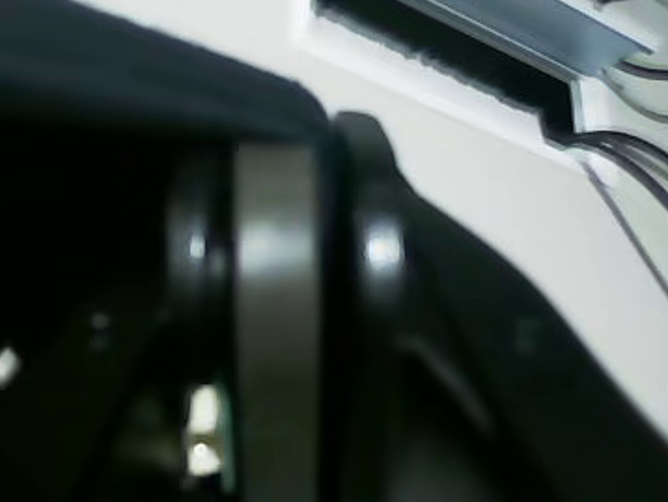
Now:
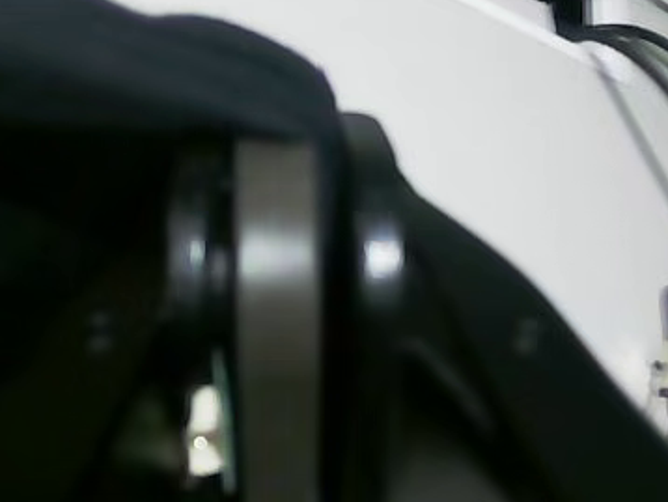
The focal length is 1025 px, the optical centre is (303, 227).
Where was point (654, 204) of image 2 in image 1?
[654, 302]
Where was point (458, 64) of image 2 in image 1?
[459, 177]
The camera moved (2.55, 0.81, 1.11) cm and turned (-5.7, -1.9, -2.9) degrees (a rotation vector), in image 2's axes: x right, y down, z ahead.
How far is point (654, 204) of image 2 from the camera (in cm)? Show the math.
Match in image 1: (654, 302)
Lens distortion: small
With the camera's turn undone = (654, 302) rotated by (5.7, 1.9, 2.9) degrees = (690, 219)
Disparity in x = 690 - 654 = 36 px
Pixels from centre = 690 - 303 = 387 px
Depth = (focal length * move right - pixels from centre * move ahead) / disparity = (1025 * 2.55 - 387 * 1.11) / 36 = (2613.75 - 429.57) / 36 = 2184.18 / 36 = 60.7 cm
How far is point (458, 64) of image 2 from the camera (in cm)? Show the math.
Match in image 1: (459, 177)
Lens distortion: small
With the camera's turn undone = (459, 177) rotated by (5.7, 1.9, 2.9) degrees = (501, 82)
Disparity in x = 501 - 458 = 43 px
Pixels from centre = 501 - 303 = 198 px
Depth = (focal length * move right - pixels from centre * move ahead) / disparity = (1025 * 2.55 - 198 * 1.11) / 43 = (2613.75 - 219.78) / 43 = 2393.97 / 43 = 55.7 cm
